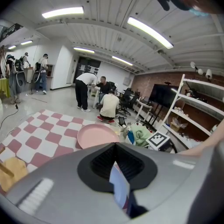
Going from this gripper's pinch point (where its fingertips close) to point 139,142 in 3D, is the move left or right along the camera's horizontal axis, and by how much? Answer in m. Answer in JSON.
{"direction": "right", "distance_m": 0.394}

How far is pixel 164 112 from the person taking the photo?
2.093m

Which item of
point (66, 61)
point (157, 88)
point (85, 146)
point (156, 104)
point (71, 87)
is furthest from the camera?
point (71, 87)

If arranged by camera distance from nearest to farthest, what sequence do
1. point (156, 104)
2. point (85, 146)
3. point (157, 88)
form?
point (85, 146) → point (157, 88) → point (156, 104)

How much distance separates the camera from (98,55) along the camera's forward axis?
3.371 m

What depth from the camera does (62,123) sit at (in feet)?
1.299

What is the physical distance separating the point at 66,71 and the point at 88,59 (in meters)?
2.017

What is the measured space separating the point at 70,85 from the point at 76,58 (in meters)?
2.110

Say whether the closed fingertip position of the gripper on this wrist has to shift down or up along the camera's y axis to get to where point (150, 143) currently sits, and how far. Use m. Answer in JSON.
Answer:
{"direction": "down", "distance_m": 0.058}

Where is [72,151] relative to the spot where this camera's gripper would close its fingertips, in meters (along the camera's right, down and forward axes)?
(-0.202, 0.139, 0.154)

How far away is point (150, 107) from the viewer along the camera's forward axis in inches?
98.91

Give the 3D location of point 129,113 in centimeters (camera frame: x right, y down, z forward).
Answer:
(81.4, 9.4, 304.0)

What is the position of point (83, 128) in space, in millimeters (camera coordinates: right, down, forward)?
(-188, 110, 415)

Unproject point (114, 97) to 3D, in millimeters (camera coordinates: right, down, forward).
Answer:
(74, -386, 1701)

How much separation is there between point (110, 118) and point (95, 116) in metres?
0.528

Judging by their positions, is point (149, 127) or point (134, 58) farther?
point (134, 58)

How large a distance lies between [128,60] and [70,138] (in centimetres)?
439.8

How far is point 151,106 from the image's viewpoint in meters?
2.679

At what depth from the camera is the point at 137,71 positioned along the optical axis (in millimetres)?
4182

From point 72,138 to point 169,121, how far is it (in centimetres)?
258.5

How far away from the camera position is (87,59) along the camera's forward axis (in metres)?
4.162

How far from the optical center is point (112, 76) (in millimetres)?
4767

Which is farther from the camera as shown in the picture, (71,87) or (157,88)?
(71,87)

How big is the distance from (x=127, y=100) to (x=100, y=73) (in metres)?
3.402

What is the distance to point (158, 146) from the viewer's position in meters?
0.171

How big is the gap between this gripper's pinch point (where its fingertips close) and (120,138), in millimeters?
1420

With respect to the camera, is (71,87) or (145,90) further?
(71,87)
